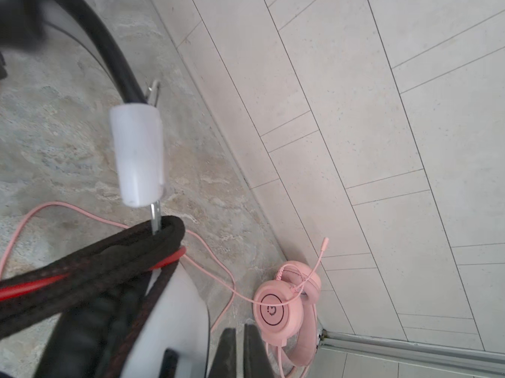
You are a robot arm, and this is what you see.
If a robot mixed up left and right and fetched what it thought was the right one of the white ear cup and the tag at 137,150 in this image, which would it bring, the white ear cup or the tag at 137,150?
The tag.

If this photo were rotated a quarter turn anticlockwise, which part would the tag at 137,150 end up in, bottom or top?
Bottom.

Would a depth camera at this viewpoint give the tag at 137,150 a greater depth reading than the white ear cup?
No.

